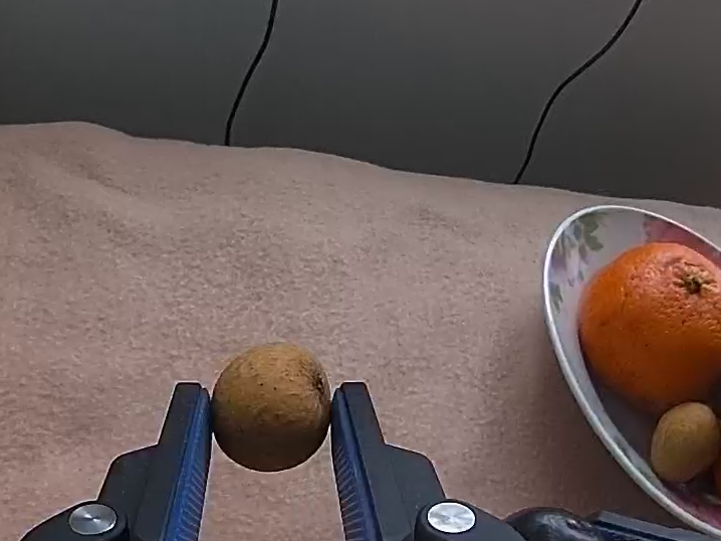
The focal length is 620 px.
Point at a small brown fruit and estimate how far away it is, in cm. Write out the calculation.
Location: (269, 401)
Endpoints: (271, 343), (271, 471)
Size in the image = 471 - 343 = 128 px
True size ≈ 2.5 cm
Depth = focal length * true size / size in the image = 620 * 2.5 / 128 = 12.1 cm
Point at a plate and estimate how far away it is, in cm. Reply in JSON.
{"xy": [597, 233], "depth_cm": 25.7}
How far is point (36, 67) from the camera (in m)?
0.390
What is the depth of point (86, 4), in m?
0.363
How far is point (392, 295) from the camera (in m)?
0.239
